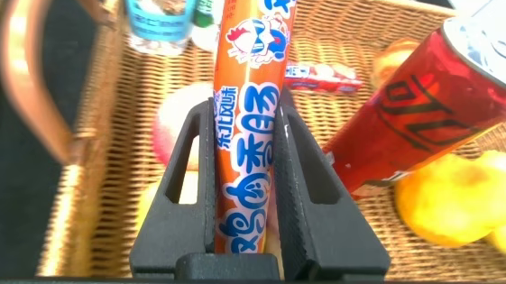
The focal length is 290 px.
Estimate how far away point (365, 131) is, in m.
0.201
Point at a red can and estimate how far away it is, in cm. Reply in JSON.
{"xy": [442, 100], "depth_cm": 15.3}
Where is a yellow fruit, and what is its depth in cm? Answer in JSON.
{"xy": [452, 197], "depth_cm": 21.0}
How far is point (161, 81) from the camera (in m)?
0.278
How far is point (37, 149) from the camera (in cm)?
22.9
